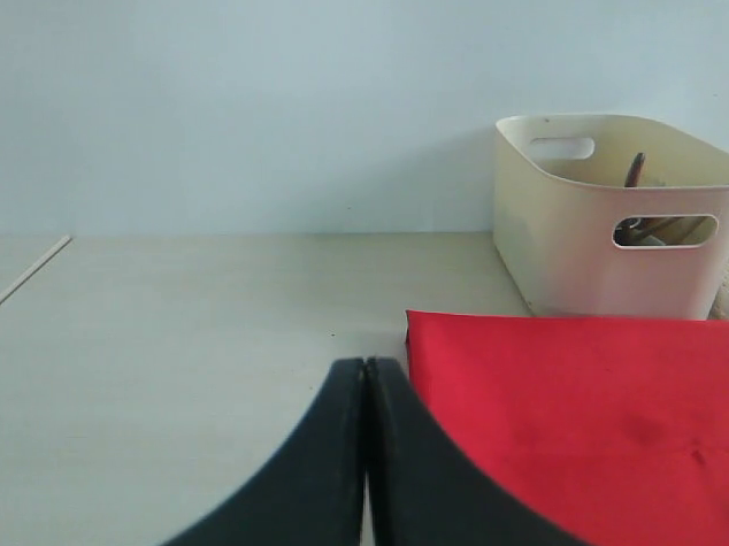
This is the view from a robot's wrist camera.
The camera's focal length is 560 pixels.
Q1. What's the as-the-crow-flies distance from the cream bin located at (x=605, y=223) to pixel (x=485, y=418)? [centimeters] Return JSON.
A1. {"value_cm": 17.4}

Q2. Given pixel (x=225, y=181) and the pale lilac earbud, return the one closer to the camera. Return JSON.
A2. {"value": null}

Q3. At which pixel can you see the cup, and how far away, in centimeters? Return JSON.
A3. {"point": null, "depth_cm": null}

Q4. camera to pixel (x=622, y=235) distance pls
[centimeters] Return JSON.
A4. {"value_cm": 44.8}

